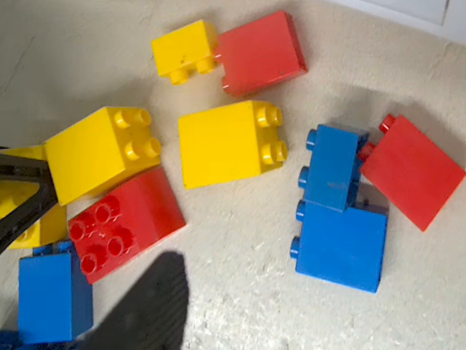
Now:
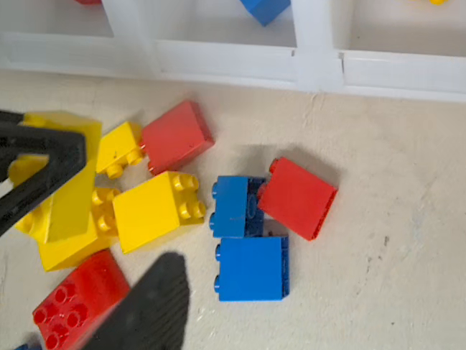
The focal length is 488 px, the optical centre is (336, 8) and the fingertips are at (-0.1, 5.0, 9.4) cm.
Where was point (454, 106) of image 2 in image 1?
out of view
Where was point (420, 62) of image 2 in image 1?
out of view
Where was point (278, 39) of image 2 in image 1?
out of view
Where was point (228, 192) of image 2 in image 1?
[330, 147]
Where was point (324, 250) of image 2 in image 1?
[434, 241]
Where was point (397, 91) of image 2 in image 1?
out of view
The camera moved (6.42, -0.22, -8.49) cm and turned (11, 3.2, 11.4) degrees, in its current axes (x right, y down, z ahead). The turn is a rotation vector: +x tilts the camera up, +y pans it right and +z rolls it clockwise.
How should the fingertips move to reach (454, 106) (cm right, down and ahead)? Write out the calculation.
Match in image 1: out of view, so can't triangulate
Depth ≈ 30.4 cm
Right of the camera ≈ 7.4 cm
Down from the camera ≈ 5.7 cm
Offset = (right, down, depth) − fingertips = (7.4, 5.7, 30.4) − (-0.1, 5.0, 9.4) = (7.5, 0.7, 21.0) cm
Between the fingers? no
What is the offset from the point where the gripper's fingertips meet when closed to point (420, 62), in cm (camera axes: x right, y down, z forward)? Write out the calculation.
Match in image 1: out of view, so can't triangulate
Depth ≈ 27.1 cm
Right of the camera ≈ 4.7 cm
Down from the camera ≈ 2.8 cm
Offset = (right, down, depth) − fingertips = (4.7, 2.8, 27.1) − (-0.1, 5.0, 9.4) = (4.8, -2.2, 17.7) cm
Between the fingers? no
